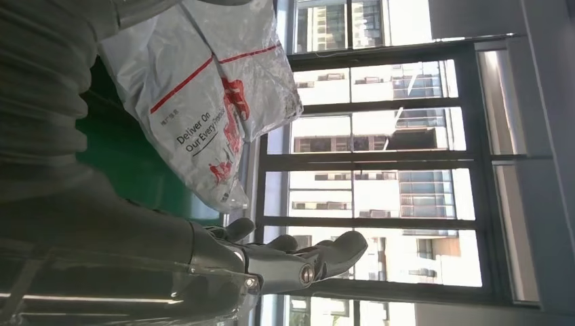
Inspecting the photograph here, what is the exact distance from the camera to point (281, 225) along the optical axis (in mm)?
2422

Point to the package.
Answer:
(204, 102)
